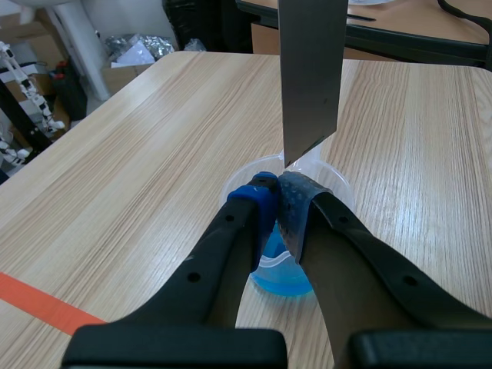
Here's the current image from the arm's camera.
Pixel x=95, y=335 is 7.8 inches above the table.
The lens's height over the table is 9.7 inches.
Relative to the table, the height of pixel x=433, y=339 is 7.7 inches.
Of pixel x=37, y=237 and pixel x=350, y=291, pixel x=37, y=237 is lower.
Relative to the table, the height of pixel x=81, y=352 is 7.8 inches.
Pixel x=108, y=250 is 0.0 inches above the table.
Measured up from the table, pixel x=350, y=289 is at 6.5 inches.
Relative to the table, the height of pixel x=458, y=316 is 7.2 inches.
